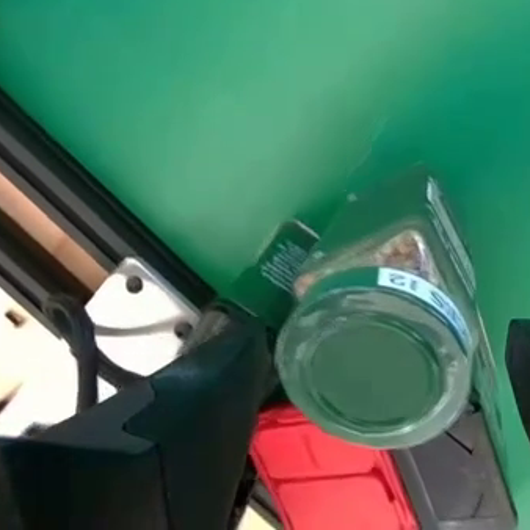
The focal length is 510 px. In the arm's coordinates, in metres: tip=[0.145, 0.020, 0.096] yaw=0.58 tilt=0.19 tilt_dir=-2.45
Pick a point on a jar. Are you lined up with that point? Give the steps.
Jar: at (380, 339)
Going straight down, the gripper lands at: (375, 331)
Offset right in the picture: about 0.001 m
Offset up in the picture: about -0.002 m
Picture right, in the arm's axes = (cos(yaw), sin(yaw)) = (cos(0.58), sin(0.58)) = (0.836, 0.548)
Picture up, in the arm's axes = (-sin(yaw), cos(yaw)) = (-0.548, 0.836)
Move = offset right * picture right + offset up * picture up = 0.001 * (0.836, 0.548) + (-0.002) * (-0.548, 0.836) = (0.002, -0.001) m
Goal = tip + move = (0.145, 0.020) + (0.002, -0.001) = (0.147, 0.019) m
Distance to move = sqrt(0.002^2 + (-0.001)^2) = 0.002 m
Lined up (within 0.02 m)? 0.002 < 0.02, so yes
